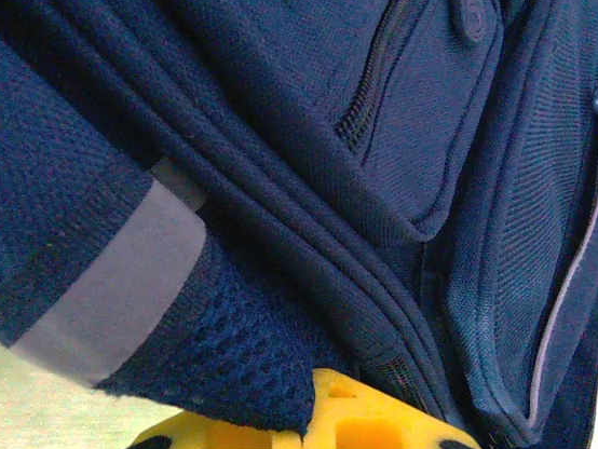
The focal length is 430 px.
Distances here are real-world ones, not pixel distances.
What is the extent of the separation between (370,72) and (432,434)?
9.3cm

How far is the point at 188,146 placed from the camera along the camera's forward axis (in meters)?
0.073

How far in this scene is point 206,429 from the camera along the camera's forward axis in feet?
0.218

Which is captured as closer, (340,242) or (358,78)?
(340,242)

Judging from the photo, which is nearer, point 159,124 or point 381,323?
point 159,124

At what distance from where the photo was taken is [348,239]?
0.298ft

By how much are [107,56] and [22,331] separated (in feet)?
0.139

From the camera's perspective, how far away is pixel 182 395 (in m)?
0.060

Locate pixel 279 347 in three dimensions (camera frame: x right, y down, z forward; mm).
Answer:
(-3, 19, 66)

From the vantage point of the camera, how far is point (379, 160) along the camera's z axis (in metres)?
0.120

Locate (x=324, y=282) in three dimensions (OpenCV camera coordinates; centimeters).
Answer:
(0.5, 1.2, 8.5)

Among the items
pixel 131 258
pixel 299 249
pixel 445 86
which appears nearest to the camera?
pixel 131 258

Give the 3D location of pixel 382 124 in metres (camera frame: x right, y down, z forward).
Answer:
(0.024, -0.028, 0.122)

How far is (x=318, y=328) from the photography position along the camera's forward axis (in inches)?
3.53

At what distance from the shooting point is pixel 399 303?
0.319 ft

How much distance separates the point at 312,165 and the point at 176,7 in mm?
38

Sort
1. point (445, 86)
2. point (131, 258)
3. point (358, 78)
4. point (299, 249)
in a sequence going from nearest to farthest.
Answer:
point (131, 258)
point (299, 249)
point (358, 78)
point (445, 86)

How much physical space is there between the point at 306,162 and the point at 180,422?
5.3cm

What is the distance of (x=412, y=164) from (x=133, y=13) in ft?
0.287

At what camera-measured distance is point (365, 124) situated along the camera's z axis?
11.6 centimetres

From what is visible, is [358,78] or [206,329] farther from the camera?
[358,78]

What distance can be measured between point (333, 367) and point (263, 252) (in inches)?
1.17

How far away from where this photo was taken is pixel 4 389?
0.428 feet
